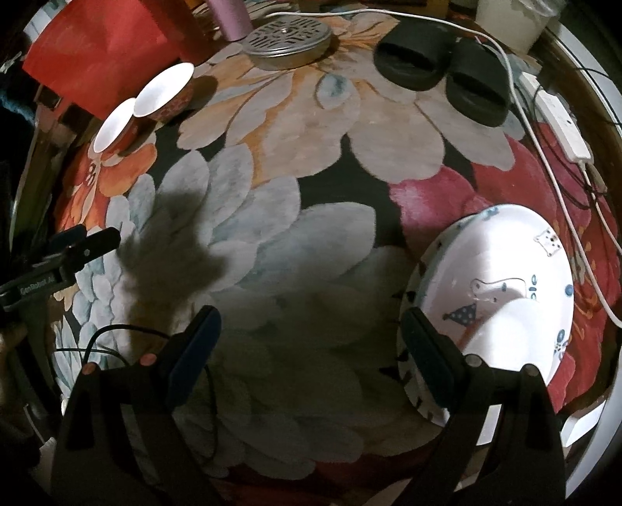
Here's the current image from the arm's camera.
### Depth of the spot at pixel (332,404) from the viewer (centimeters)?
approximately 18.2 centimeters

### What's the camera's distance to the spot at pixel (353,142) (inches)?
approximately 9.1 inches

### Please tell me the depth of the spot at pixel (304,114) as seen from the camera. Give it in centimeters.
approximately 24.8 centimeters

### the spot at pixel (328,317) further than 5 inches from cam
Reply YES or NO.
YES

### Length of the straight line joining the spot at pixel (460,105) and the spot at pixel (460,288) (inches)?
approximately 8.9 inches

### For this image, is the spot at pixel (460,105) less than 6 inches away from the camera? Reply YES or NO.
NO

